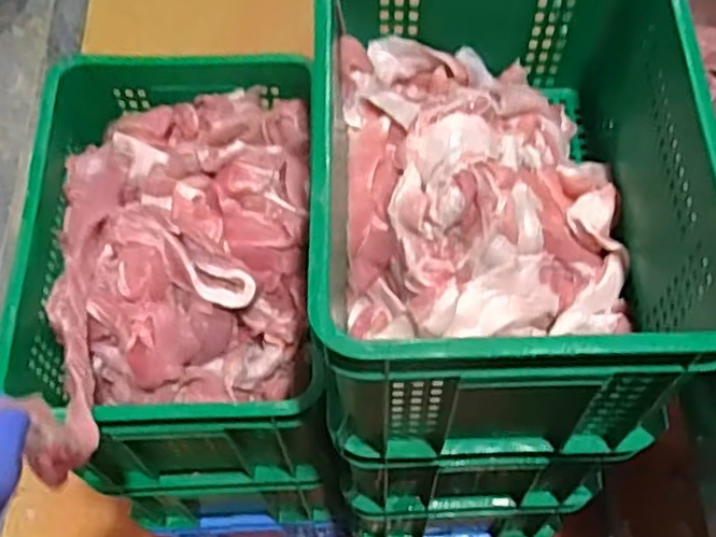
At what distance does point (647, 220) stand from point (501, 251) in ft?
0.53

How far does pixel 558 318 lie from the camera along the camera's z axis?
31.03 inches

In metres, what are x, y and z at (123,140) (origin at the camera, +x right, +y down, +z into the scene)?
(-0.294, -0.157, 0.995)

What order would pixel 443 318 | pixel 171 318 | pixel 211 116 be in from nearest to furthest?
pixel 443 318 < pixel 171 318 < pixel 211 116

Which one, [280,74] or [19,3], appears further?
[19,3]

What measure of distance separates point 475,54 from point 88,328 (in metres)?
0.56

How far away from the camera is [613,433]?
72.2 cm

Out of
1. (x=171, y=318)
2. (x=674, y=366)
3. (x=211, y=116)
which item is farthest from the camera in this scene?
(x=211, y=116)

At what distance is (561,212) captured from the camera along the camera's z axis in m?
0.83

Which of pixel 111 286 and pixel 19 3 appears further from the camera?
pixel 19 3

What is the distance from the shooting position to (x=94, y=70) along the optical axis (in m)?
1.03

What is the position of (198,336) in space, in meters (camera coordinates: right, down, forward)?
(-0.178, 0.079, 0.850)

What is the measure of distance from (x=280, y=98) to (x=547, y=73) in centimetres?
35.6

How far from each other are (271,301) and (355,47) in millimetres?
302

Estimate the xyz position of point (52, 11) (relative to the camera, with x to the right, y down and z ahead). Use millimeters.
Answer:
(-781, -648, 2086)

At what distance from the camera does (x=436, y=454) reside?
74.4 centimetres

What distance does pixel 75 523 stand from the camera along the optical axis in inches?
55.57

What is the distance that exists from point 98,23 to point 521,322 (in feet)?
5.56

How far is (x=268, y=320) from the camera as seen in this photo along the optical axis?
87.9cm

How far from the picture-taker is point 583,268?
2.622ft

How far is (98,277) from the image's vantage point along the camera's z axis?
875 mm

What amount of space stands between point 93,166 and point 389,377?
2.016ft

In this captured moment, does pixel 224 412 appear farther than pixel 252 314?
No
